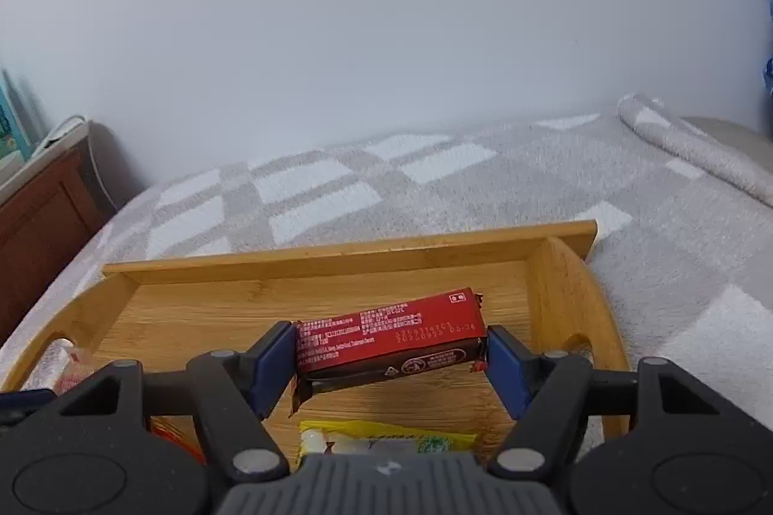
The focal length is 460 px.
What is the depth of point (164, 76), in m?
0.55
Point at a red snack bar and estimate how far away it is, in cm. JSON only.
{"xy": [434, 332], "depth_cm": 13.5}
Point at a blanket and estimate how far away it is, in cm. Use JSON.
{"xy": [721, 271], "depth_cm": 21.8}
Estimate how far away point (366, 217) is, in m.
0.36
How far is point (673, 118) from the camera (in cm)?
38.2
